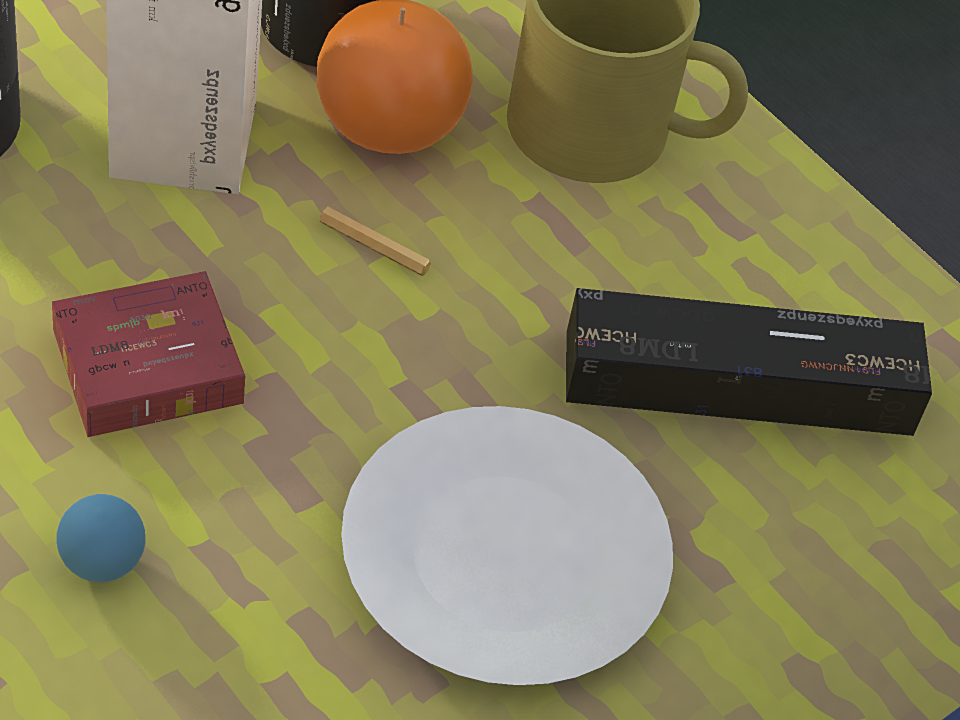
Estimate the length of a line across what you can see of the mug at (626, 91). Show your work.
True size ≈ 12.7 cm
Endpoints: (510, 91), (747, 91)
Size in pixels = 747 − 510 = 237 px
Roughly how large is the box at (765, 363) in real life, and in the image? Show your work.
True size ≈ 18.1 cm
Endpoints: (566, 344), (930, 379)
Size in pixels = √((930 − 566)² + (379 − 344)²) = 366 px
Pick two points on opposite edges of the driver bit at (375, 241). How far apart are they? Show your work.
True size ≈ 6.5 cm
Endpoints: (321, 213), (428, 269)
Size in pixels = √((428 − 321)² + (269 − 213)²) = 121 px
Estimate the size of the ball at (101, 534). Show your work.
True size ≈ 3.9 cm
Endpoints: (101, 494), (101, 581)
Size in pixels = 581 − 494 = 87 px
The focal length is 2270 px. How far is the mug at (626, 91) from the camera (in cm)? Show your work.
Depth = focal length × true size ÷ size in pixels = 2270 × 12.7 ÷ 237 = 121.6 cm
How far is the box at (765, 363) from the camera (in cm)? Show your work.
Depth = focal length × true size ÷ size in pixels = 2270 × 18.1 ÷ 366 = 112.3 cm
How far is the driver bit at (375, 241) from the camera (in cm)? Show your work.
Depth = focal length × true size ÷ size in pixels = 2270 × 6.5 ÷ 121 = 121.9 cm
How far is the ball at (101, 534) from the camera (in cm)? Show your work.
Depth = focal length × true size ÷ size in pixels = 2270 × 3.9 ÷ 87 = 101.8 cm
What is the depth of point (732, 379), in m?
1.115
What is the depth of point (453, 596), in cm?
105.1
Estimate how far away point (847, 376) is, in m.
1.118
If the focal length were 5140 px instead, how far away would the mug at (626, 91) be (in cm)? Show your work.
Depth = focal length × true size ÷ size in pixels = 5140 × 12.7 ÷ 237 = 275.4 cm
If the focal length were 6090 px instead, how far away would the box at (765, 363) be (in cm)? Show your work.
Depth = focal length × true size ÷ size in pixels = 6090 × 18.1 ÷ 366 = 301.2 cm
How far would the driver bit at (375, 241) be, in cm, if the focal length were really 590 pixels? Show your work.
Depth = focal length × true size ÷ size in pixels = 590 × 6.5 ÷ 121 = 31.7 cm
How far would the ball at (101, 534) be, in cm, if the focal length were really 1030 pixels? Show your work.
Depth = focal length × true size ÷ size in pixels = 1030 × 3.9 ÷ 87 = 46.2 cm
